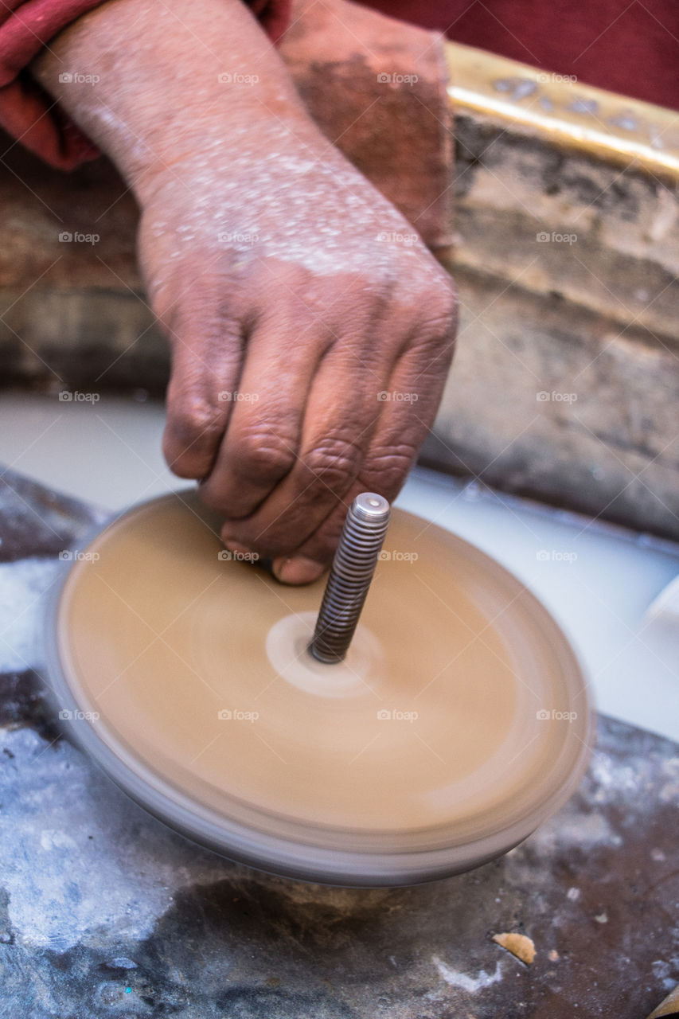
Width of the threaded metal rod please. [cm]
I'd estimate 1.3 centimeters.
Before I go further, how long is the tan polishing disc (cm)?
close to 19.5 centimeters
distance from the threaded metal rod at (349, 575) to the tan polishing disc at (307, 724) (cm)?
It comes to 5.7 centimeters.
